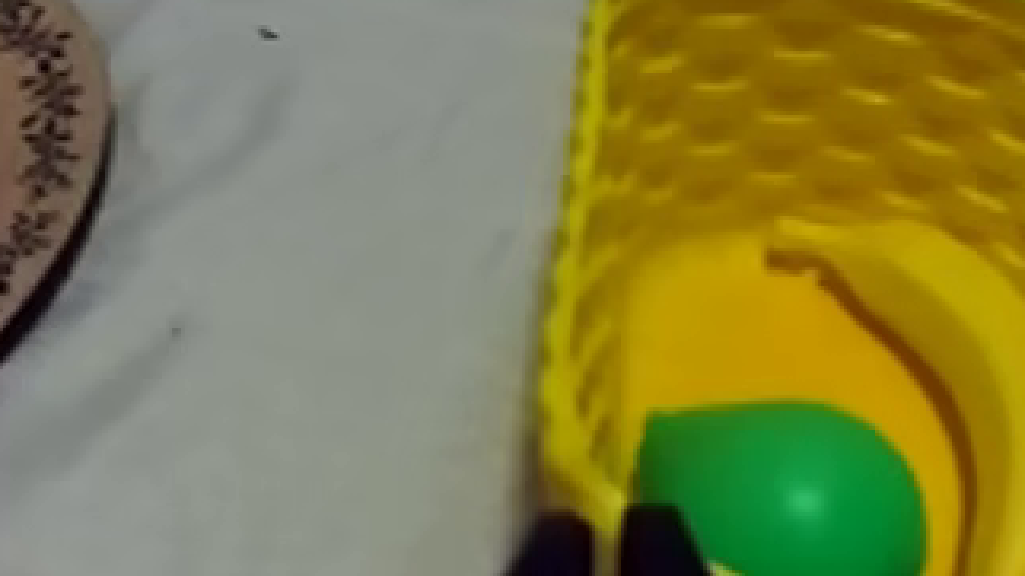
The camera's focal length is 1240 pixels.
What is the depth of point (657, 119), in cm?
34.8
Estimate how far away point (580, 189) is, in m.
0.244
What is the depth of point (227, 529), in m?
0.298
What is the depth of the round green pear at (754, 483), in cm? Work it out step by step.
True span ≈ 6.9 cm
Edge pixels: (642, 446), (923, 540)
Apparent span = sqrt((923 - 642)^2 + (540 - 446)^2) = 296 px
Depth = focal length * true span / apparent span = 1240 * 6.9 / 296 = 28.9 cm
